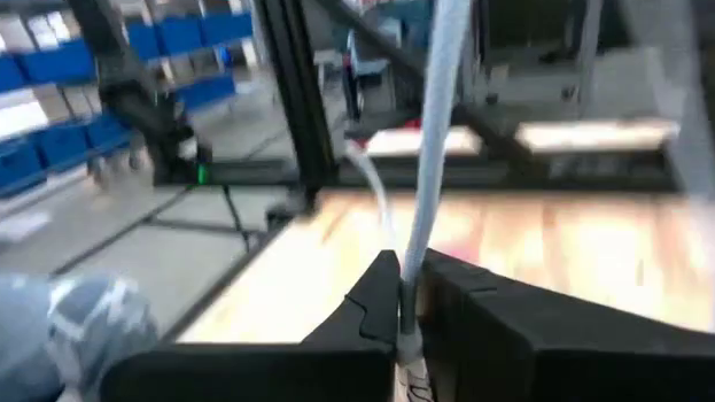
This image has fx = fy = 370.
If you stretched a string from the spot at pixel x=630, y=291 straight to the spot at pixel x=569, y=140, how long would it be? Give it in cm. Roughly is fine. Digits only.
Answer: 25
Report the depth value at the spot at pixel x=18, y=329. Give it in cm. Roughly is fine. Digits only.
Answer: 48
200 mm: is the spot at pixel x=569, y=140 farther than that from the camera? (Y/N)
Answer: Y
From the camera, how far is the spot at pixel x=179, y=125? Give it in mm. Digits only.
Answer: 517
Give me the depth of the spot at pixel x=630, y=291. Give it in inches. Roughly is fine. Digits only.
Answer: 9
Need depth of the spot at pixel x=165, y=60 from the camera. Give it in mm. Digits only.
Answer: 3267
